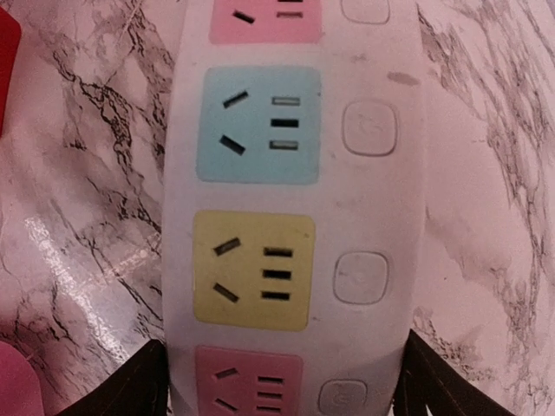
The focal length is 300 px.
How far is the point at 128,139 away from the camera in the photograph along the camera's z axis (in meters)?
0.107

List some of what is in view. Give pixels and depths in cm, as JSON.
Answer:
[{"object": "white power strip", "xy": [373, 199], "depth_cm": 7.8}]

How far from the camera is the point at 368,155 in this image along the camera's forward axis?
0.078m

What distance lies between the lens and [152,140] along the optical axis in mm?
109

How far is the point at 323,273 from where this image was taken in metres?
0.079

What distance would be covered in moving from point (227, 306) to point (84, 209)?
0.072m

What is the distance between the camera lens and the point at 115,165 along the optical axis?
0.107 metres

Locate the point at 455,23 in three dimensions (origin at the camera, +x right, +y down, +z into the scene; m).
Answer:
(0.113, -0.111, 0.135)

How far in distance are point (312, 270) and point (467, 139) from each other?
126mm

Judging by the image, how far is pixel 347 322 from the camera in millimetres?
79

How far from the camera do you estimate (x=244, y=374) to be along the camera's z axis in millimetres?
82

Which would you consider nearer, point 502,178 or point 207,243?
point 207,243

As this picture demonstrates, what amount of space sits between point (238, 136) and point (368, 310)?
61mm

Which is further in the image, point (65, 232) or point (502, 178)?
point (502, 178)

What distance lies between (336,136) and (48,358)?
155mm

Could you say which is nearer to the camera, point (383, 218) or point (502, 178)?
point (383, 218)

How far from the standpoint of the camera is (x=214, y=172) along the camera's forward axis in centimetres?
8.1

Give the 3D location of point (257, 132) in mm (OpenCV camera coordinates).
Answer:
(-3, -20, 80)
